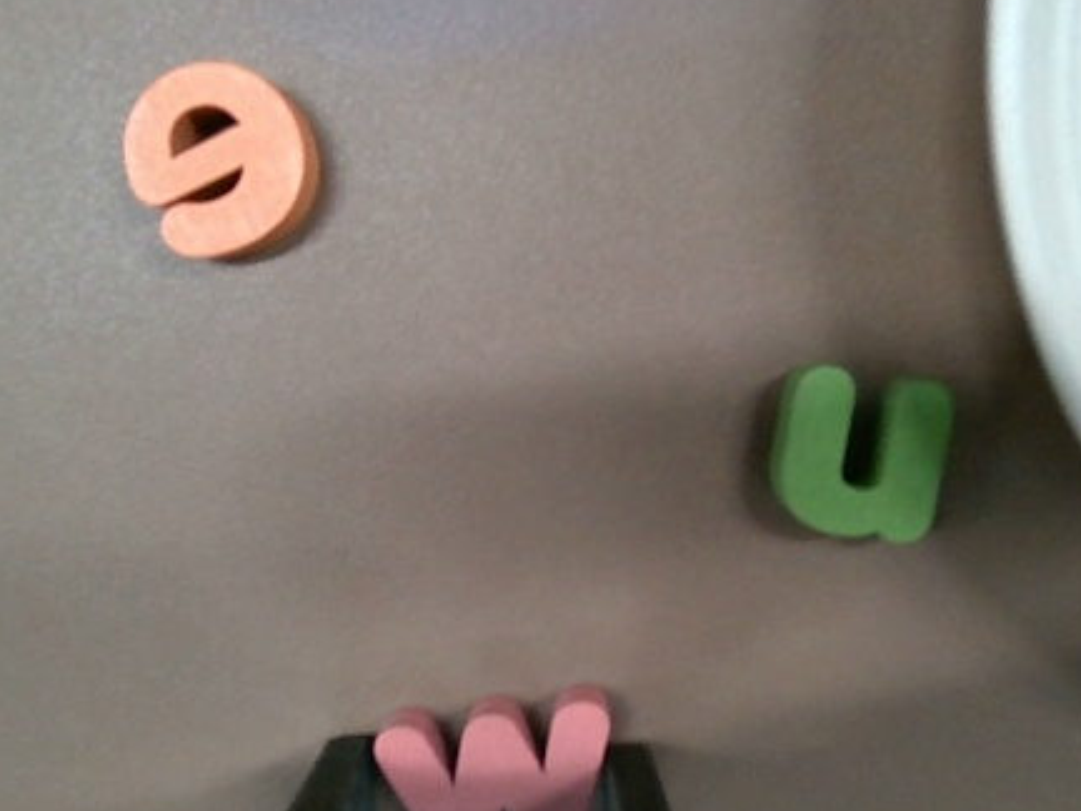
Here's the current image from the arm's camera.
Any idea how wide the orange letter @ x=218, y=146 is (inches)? 1.0in
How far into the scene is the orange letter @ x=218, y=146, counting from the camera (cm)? 13.4cm
